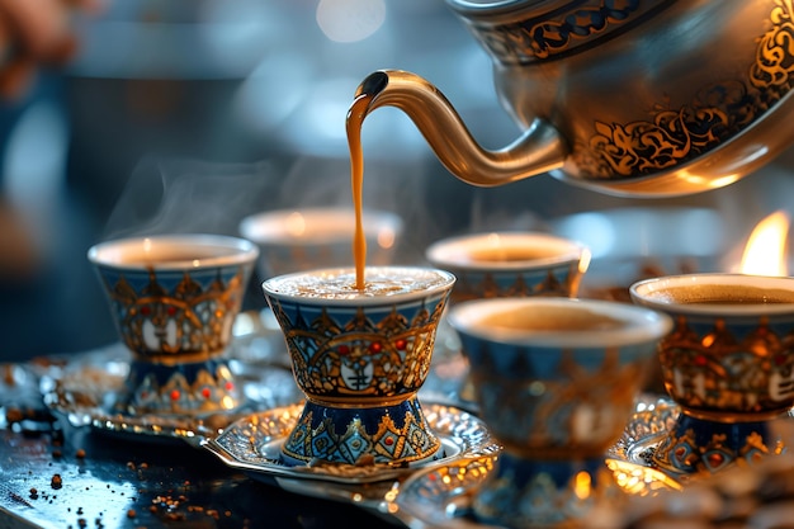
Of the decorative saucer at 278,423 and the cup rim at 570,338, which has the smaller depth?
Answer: cup rim
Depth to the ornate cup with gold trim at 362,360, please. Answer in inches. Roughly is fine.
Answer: 24
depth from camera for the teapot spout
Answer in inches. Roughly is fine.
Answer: 25
